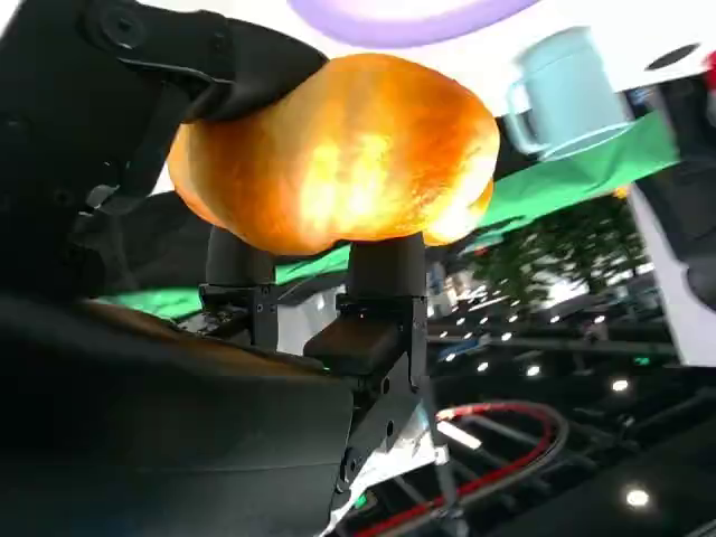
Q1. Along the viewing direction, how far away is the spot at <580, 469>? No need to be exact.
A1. About 3.49 metres from the camera.

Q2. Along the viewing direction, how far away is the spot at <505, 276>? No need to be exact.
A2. About 4.68 metres from the camera.

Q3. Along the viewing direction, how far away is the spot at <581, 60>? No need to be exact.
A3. About 0.37 metres from the camera.

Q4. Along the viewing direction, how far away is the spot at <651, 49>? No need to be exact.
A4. About 0.48 metres from the camera.

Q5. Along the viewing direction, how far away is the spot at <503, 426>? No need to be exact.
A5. About 4.13 metres from the camera.

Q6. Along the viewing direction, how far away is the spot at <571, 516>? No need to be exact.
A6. About 2.98 metres from the camera.

